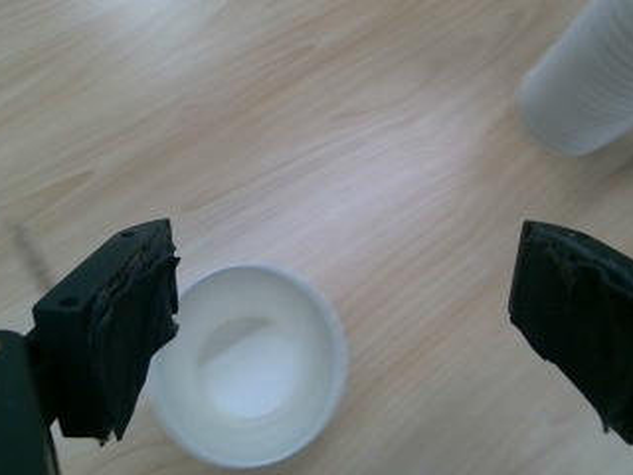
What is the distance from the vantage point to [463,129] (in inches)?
11.98

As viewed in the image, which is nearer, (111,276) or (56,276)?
(111,276)

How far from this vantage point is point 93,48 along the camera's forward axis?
28.7 centimetres

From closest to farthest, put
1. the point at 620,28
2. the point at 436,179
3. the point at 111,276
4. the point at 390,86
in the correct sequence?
the point at 111,276
the point at 620,28
the point at 436,179
the point at 390,86

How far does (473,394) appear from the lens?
24.4cm

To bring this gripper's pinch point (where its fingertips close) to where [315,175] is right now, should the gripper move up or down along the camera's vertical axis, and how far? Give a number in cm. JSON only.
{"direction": "up", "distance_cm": 4.2}

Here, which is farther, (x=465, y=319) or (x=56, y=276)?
(x=465, y=319)

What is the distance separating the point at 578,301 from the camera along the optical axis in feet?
0.25

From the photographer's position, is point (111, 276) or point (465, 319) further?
point (465, 319)

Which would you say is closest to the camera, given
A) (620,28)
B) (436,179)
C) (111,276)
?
(111,276)

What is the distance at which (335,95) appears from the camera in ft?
0.98

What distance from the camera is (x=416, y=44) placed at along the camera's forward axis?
32.5 centimetres

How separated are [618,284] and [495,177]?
241 millimetres

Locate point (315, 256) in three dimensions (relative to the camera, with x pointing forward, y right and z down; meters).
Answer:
(0.258, -0.001, 0.011)

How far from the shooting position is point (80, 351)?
0.203ft

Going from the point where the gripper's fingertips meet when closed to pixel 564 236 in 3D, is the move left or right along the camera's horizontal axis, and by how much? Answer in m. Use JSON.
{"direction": "right", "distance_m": 0.040}

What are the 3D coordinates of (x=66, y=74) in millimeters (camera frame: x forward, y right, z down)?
(277, -166, -109)

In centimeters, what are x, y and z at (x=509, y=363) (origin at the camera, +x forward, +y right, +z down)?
(25.3, 11.2, 7.3)

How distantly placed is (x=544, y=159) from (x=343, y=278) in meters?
0.17

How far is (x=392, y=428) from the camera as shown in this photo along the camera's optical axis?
23.2 centimetres

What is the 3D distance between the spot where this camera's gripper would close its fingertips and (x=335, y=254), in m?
0.15

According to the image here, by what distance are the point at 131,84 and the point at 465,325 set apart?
263mm

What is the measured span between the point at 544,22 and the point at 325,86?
0.20 meters

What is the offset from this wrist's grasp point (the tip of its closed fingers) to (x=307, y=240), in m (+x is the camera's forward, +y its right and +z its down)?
(0.149, -0.011, 0.000)

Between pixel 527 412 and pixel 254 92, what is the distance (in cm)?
26.0

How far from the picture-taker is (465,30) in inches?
13.23

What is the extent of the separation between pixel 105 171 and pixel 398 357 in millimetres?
207
